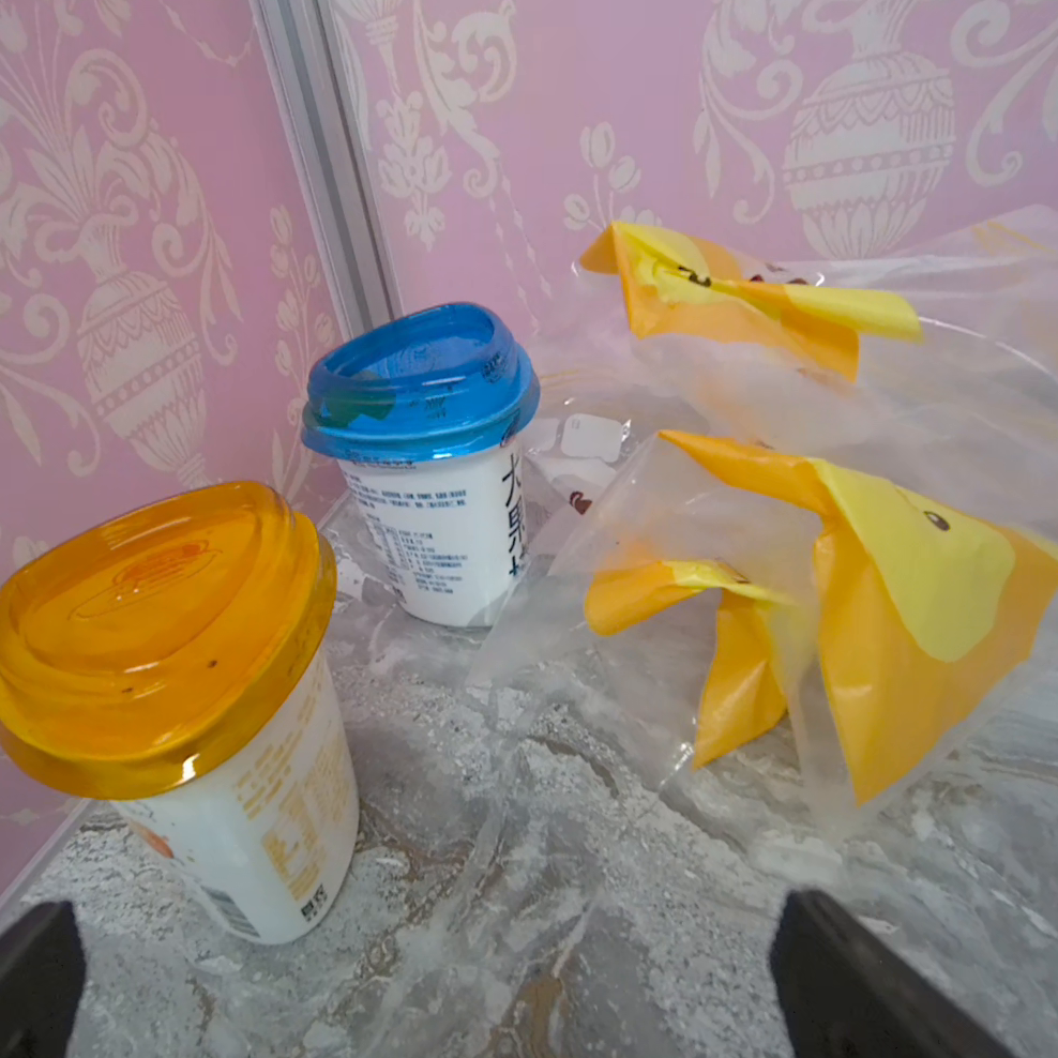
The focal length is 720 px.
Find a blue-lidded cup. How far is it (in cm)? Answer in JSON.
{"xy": [421, 405], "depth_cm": 26.3}
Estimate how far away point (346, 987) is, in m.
0.21
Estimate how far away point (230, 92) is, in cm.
43.4
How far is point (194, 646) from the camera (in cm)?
16.8
